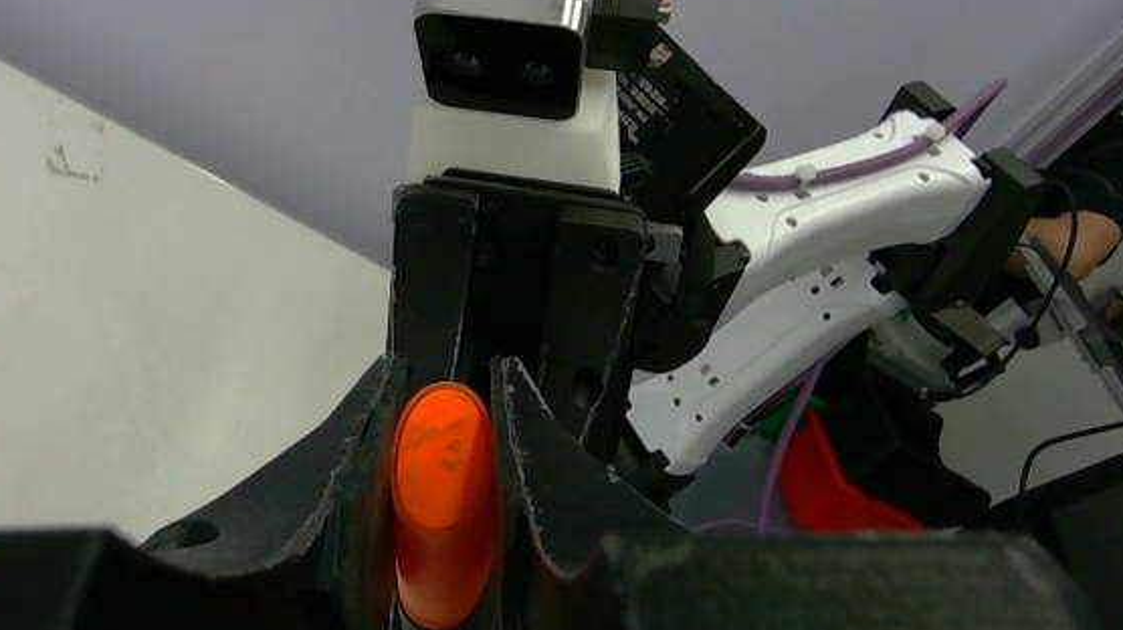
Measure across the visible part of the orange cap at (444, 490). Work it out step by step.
Actual size ≈ 4.0 cm
Opposite edges: (440, 382), (450, 628)
Apparent size = √((450 − 440)² + (628 − 382)²) = 246 px
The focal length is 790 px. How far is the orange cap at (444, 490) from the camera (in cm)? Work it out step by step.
Distance = focal length × actual size ÷ apparent size = 790 × 4.0 ÷ 246 = 12.8 cm
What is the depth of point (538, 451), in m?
0.094
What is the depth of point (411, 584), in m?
0.123
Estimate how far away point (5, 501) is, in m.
0.437
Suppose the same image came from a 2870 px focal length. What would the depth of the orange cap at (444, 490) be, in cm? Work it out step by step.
Distance = focal length × actual size ÷ apparent size = 2870 × 4.0 ÷ 246 = 46.7 cm
